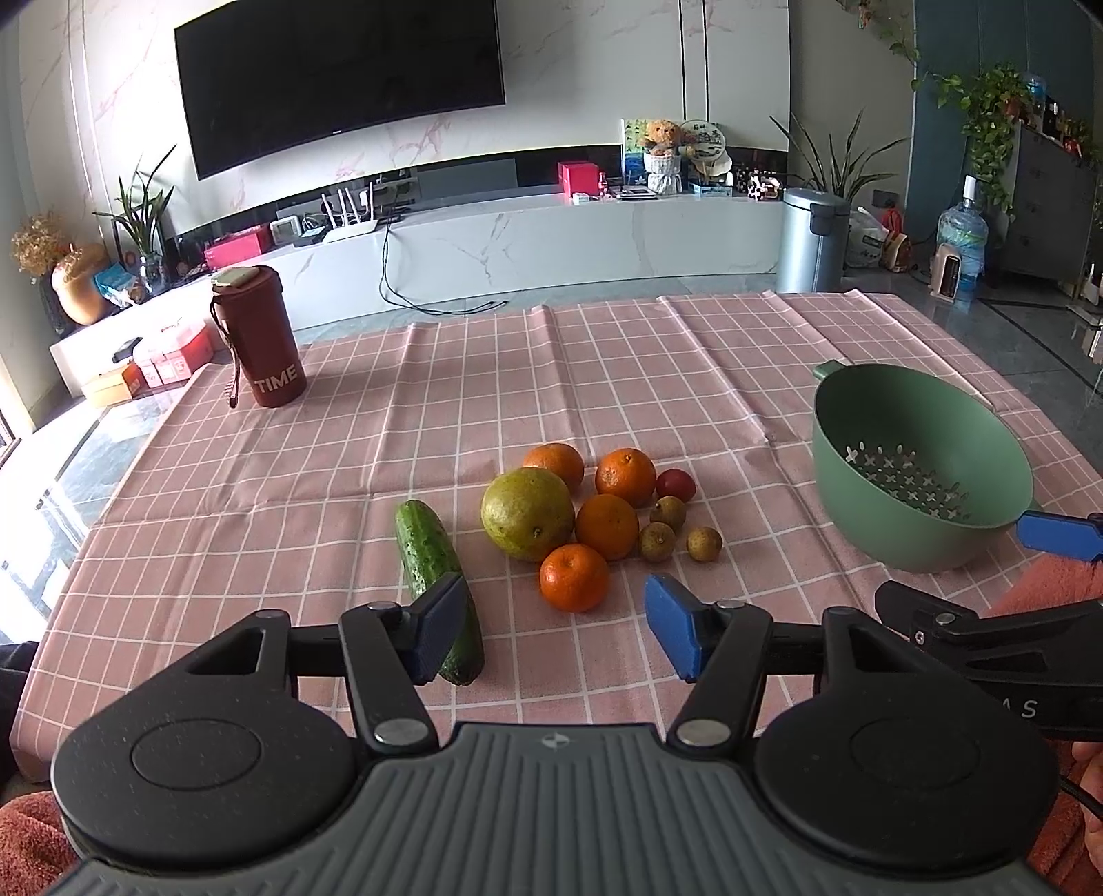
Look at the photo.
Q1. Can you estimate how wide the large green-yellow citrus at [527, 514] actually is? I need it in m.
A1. 0.061 m

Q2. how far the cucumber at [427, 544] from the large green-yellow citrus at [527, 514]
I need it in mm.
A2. 70 mm

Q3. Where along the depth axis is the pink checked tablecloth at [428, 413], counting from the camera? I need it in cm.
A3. 51.6 cm

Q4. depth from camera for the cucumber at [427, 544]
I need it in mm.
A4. 330 mm

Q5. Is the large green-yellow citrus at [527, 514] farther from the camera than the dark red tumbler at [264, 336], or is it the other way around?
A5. The dark red tumbler

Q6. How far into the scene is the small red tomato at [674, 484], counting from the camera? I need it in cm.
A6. 38.2 cm

